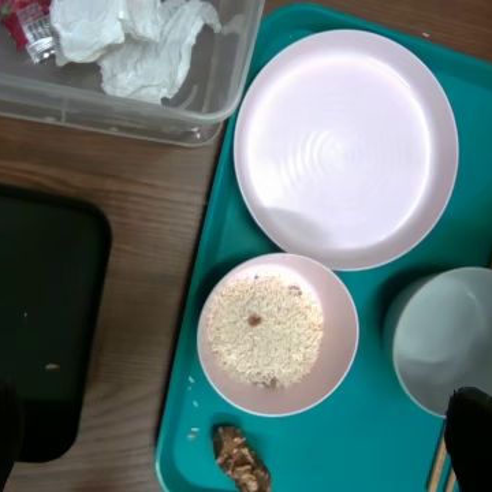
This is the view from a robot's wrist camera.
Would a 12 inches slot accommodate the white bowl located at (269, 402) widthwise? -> Yep
